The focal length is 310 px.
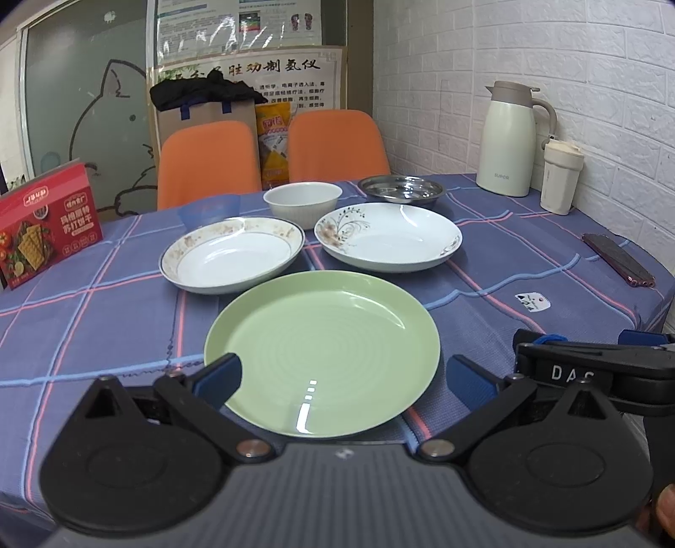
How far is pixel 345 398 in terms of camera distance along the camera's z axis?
0.685ft

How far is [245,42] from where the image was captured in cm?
108.7

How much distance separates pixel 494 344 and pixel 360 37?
1582 millimetres

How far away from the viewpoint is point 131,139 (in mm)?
1165

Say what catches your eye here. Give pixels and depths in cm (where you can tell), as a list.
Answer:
- red box (45, 223)
- white bowl (301, 202)
- steel dish (400, 189): 52.6 cm
- flower-painted white plate (389, 236): 42.2 cm
- gold-rimmed white plate (231, 259): 37.6 cm
- green plate (322, 351): 24.8 cm

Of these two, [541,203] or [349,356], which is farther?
[541,203]

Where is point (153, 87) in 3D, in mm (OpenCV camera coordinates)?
(-843, -833, 965)

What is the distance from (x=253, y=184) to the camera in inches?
37.33

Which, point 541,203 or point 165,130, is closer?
point 541,203

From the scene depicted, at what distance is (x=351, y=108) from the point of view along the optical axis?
56.17 inches

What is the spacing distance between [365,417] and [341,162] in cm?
101.7

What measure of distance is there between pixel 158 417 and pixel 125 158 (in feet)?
5.513

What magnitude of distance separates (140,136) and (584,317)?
1.742 meters

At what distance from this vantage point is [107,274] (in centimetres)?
35.1

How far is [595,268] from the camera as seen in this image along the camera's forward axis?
355 millimetres

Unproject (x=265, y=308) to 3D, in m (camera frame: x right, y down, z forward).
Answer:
(-0.079, 0.027, 0.291)

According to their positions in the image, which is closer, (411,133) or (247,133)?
(247,133)

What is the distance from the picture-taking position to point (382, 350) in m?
0.247
